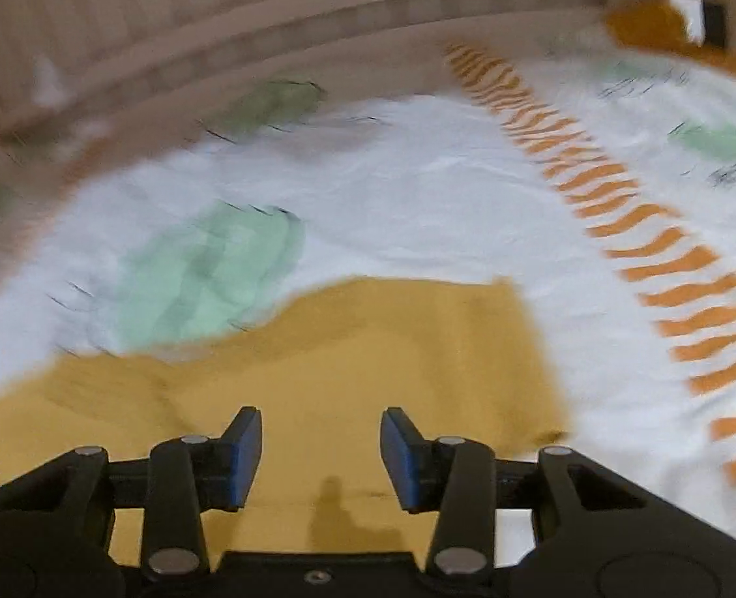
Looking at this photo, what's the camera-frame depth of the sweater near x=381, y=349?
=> 305 mm.
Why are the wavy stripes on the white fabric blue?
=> They're orange, not blue.
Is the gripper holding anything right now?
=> No, its jaws are open with nothing gripped between them.
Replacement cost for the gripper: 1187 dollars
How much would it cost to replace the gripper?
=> Replacing the gripper would cost 1187 dollars.
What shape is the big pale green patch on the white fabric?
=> Roughly oval
